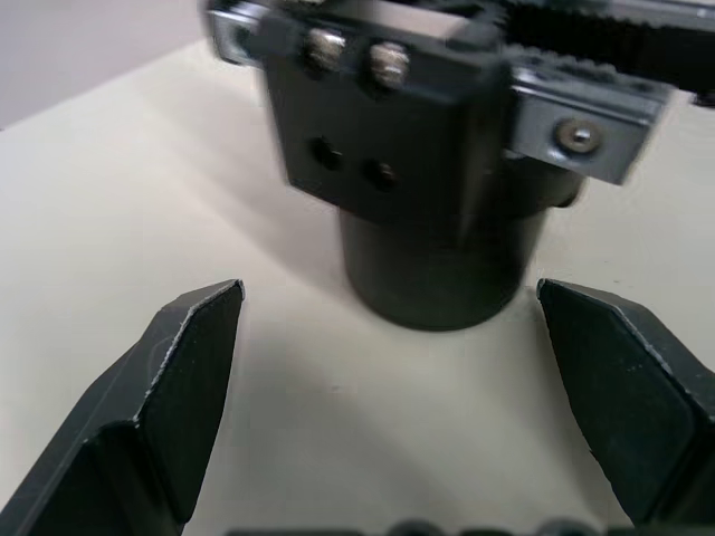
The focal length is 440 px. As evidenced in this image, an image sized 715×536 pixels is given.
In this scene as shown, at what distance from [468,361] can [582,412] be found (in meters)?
0.024

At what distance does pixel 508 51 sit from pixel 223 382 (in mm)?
72

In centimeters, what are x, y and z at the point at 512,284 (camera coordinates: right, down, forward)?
(3.5, 0.4, 9.8)

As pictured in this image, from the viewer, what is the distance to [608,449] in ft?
0.234

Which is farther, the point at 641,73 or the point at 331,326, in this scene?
the point at 331,326

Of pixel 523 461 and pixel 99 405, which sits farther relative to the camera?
pixel 523 461

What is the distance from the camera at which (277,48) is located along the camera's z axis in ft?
0.200

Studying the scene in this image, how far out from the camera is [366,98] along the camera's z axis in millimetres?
59

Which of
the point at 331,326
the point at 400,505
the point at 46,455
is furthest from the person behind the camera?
the point at 331,326

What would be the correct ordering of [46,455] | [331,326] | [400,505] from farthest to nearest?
[331,326]
[400,505]
[46,455]

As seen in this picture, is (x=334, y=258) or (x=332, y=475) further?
(x=334, y=258)

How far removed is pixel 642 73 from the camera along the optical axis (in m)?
0.062

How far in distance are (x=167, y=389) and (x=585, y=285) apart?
9.1 cm

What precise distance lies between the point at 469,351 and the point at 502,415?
0.051ft

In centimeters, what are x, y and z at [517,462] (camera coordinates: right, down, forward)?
(3.0, 3.7, 8.2)

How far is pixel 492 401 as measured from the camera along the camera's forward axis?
9.0 cm

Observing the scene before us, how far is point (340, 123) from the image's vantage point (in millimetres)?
62

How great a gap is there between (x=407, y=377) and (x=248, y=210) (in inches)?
2.67

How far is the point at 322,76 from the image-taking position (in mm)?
60

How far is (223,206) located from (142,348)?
0.236 feet

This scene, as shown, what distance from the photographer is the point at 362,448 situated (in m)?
0.085

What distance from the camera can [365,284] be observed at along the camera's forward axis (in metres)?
0.101

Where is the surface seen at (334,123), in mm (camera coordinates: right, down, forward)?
(-3, -20, 63)
